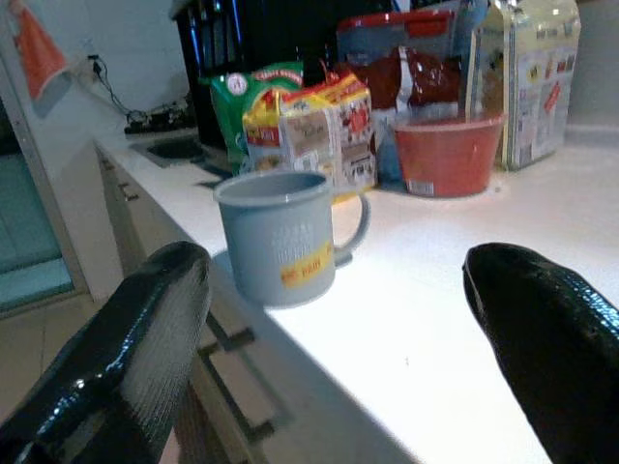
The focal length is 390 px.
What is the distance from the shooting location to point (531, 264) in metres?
0.079

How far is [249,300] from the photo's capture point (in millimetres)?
289

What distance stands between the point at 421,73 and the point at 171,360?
19.86 inches

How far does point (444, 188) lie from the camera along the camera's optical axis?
439 mm

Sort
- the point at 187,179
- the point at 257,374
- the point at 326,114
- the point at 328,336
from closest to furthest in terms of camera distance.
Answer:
the point at 328,336 → the point at 257,374 → the point at 326,114 → the point at 187,179

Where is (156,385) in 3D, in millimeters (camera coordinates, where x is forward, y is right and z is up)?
(68, -27, -27)

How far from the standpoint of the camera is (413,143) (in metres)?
0.435

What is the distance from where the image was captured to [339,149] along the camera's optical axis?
45.2 centimetres

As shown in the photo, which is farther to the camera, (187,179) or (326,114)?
(187,179)

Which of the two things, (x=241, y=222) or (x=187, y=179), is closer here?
(x=241, y=222)

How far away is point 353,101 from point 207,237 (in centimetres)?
22.5

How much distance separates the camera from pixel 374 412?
180 mm

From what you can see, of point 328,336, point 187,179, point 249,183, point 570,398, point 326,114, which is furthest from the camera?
point 187,179

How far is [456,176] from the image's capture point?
43.0 cm

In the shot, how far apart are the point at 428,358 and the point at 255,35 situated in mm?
484

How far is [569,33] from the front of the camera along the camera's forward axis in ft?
1.624

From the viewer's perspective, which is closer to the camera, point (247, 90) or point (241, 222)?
point (241, 222)

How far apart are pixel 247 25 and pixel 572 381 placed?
1.855 ft

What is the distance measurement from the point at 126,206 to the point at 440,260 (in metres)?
0.980

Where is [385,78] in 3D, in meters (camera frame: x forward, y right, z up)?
(0.494, 0.095, 0.186)

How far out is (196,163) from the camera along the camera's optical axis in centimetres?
80.5

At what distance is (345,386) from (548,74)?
495mm

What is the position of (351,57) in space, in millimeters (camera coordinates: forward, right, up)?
(546, 58, 235)
